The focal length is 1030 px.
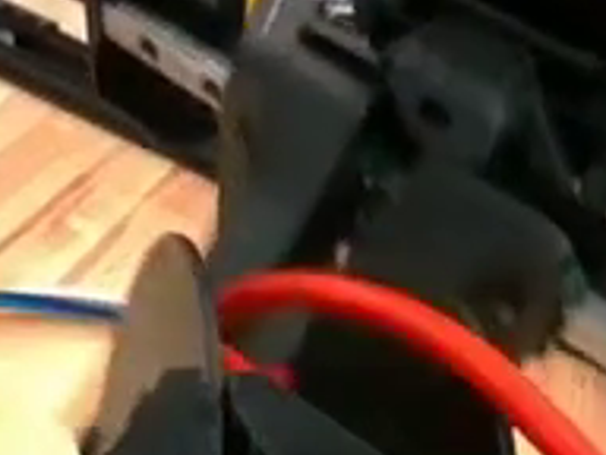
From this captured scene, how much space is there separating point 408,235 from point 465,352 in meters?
0.04

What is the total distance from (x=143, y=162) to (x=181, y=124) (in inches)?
18.91

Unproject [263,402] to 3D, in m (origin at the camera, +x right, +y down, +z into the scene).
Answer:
(-0.004, 0.016, 0.095)

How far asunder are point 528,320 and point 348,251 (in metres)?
0.04

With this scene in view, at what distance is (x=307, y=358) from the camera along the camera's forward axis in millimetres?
174

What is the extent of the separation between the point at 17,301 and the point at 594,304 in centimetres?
39.7

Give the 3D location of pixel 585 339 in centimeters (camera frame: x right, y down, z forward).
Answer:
(4.8, 2.0, 19.3)

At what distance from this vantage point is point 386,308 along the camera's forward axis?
145 millimetres

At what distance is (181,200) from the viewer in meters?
0.70

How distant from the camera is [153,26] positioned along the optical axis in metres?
0.23

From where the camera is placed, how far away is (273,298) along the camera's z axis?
16.0cm

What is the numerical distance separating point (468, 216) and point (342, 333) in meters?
0.03

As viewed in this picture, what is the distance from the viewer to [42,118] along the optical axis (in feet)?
2.38

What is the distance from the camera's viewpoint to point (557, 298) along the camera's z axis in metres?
0.17

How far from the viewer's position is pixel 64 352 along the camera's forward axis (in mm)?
532

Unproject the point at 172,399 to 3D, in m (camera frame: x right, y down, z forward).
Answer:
(-0.012, 0.016, 0.094)

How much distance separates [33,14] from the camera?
0.81 meters
